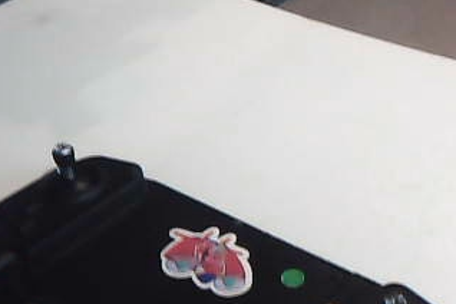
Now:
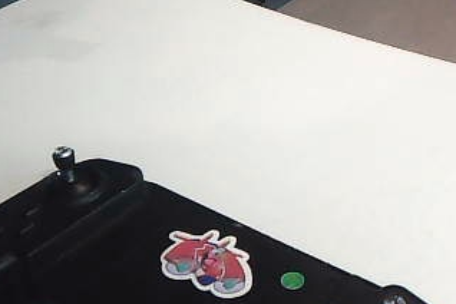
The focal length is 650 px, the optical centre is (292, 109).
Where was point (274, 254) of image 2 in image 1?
[274, 252]
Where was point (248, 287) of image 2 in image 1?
[249, 285]
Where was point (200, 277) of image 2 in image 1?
[200, 275]
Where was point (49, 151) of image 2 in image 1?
[49, 148]
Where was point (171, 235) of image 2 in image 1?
[171, 233]
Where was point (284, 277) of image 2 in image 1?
[285, 275]
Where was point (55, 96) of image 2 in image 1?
[55, 94]
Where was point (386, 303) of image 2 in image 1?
[386, 301]
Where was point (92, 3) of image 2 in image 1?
[92, 0]
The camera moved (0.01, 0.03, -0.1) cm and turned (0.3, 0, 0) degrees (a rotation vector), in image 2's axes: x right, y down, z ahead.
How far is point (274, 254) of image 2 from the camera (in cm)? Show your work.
In image 1: (274, 252)
Lens distortion: small
With the camera's turn undone = (274, 252) rotated by (-0.3, 0, 0) degrees = (274, 256)
Disparity in y = 256 - 254 = 2 px, too small to triangulate
Depth: about 28.3 cm
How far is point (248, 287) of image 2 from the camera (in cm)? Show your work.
In image 1: (249, 285)
Lens distortion: small
With the camera's turn undone = (249, 285) rotated by (-0.3, 0, 0) degrees = (249, 289)
Disparity in y = 289 - 287 = 2 px, too small to triangulate
Depth: about 26.7 cm
